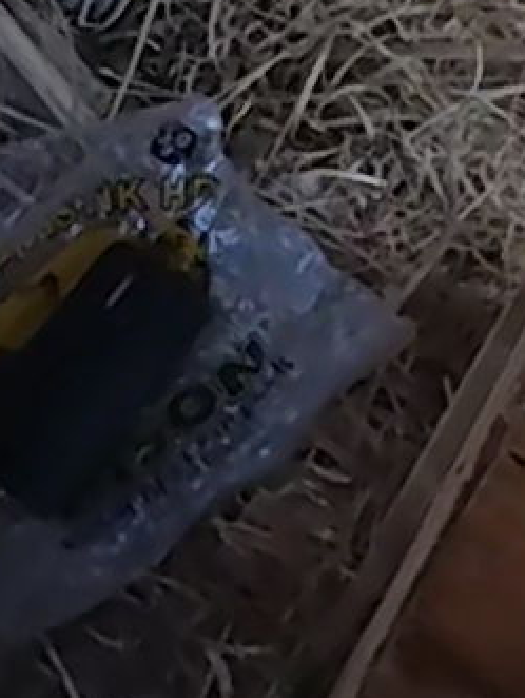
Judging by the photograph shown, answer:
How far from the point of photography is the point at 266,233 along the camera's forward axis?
74.2cm

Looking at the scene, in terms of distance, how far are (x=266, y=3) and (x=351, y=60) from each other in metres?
0.079

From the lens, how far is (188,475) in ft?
2.231

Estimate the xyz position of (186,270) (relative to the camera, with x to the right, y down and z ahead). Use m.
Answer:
(-0.047, -0.049, 0.749)

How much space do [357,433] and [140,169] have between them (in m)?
0.209

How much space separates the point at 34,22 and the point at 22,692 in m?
0.435

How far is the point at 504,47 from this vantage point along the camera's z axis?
0.803 meters

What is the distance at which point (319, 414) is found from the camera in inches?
27.65

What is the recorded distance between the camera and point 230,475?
681 mm

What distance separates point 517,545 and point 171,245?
17.89 inches

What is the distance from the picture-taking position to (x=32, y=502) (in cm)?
71.9

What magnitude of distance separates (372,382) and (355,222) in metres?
0.129

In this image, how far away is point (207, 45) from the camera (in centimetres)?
84.5

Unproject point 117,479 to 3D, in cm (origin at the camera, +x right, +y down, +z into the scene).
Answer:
(-8.5, 7.4, 71.0)

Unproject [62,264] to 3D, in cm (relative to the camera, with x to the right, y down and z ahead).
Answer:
(-12.5, -5.3, 74.6)

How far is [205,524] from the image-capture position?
2.297 feet

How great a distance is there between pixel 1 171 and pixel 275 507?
27.8cm

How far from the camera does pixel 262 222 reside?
0.746m
